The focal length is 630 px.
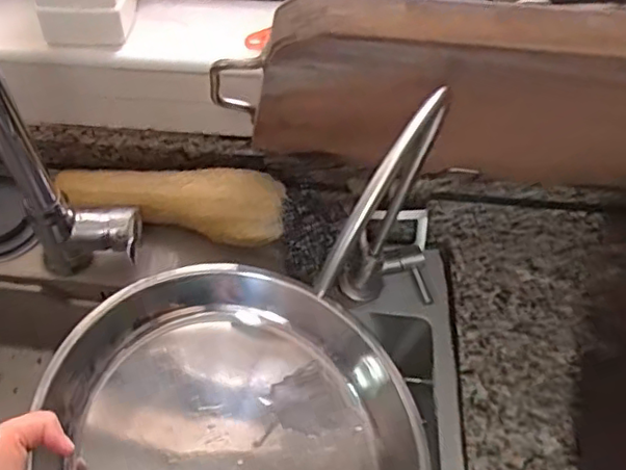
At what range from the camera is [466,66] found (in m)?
0.380

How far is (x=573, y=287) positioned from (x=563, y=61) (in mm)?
329

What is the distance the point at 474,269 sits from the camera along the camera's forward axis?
65.2 centimetres

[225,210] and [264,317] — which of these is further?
[225,210]

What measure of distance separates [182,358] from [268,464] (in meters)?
0.102

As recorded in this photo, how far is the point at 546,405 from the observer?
59.9cm

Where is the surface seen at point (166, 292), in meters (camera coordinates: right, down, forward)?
(-0.121, 0.047, 0.505)

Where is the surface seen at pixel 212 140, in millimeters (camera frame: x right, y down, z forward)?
(-104, -96, 630)

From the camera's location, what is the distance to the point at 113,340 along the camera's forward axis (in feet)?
1.616

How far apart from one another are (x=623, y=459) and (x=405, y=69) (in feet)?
1.046

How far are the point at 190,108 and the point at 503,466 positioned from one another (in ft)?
1.338

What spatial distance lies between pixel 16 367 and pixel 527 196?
62.9 centimetres

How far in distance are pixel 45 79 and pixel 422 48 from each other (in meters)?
0.365

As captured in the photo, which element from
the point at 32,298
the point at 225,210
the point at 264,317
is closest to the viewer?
the point at 264,317

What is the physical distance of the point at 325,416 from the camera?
509 millimetres

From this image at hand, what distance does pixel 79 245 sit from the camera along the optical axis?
0.563 m

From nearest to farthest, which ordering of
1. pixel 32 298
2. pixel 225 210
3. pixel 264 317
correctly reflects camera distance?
pixel 264 317, pixel 225 210, pixel 32 298

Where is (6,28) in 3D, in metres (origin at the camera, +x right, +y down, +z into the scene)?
(-0.299, -0.203, 0.565)

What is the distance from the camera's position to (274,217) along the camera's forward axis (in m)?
0.593

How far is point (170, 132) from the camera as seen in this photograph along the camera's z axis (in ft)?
2.046

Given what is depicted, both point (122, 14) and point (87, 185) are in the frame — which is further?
point (87, 185)

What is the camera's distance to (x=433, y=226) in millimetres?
669
